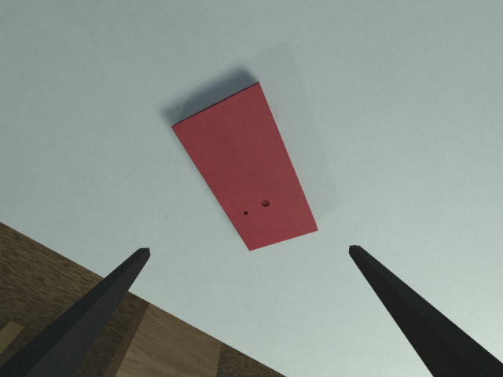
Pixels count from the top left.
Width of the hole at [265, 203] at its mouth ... 0.9 cm
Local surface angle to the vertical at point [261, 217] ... 90°
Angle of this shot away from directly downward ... 30°
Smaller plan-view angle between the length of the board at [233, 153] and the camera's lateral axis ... 65°
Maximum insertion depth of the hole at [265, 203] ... 0.4 cm
